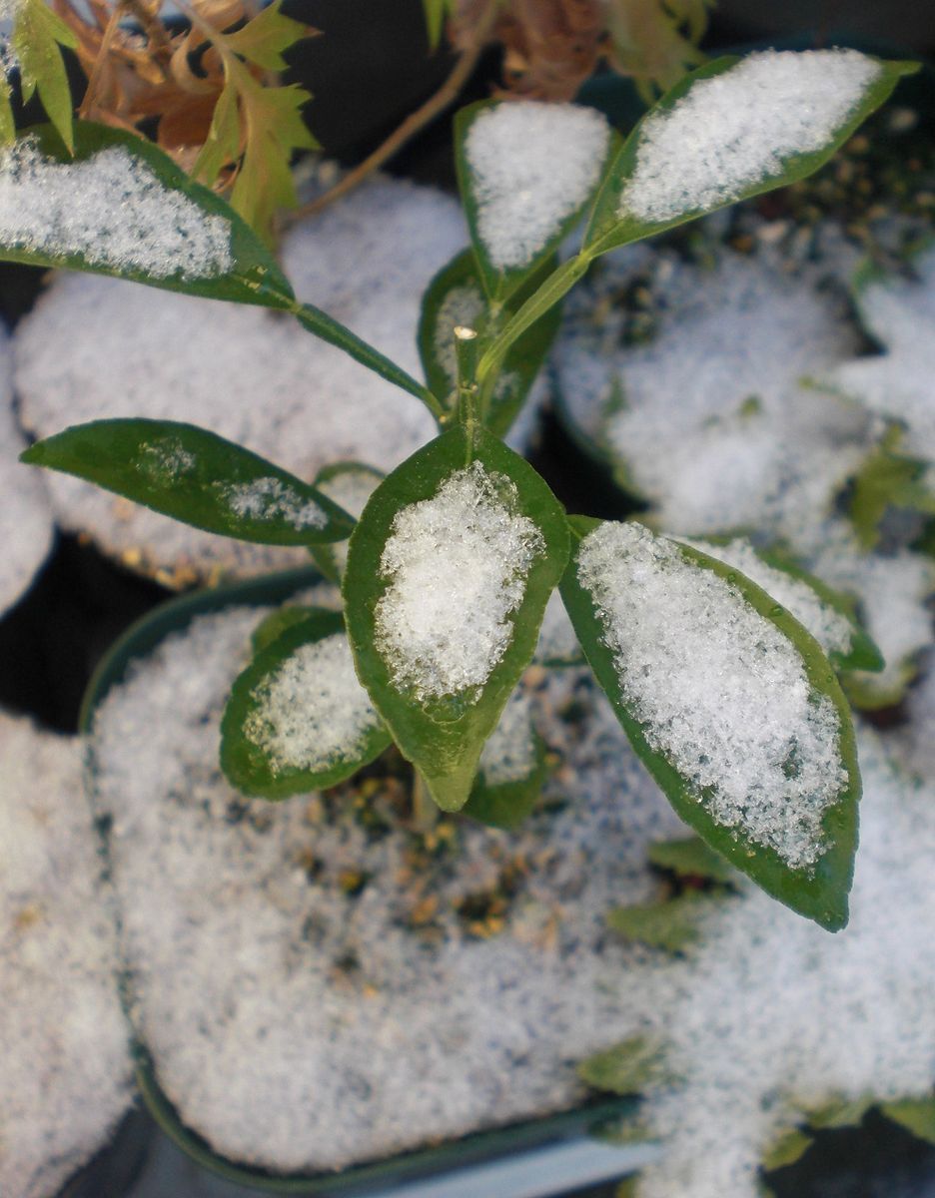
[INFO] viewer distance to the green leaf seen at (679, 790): 6.4 inches
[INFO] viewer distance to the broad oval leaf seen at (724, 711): 6.6 inches
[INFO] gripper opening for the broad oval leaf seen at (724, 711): 1.0 inches
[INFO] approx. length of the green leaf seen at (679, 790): 2.3 inches
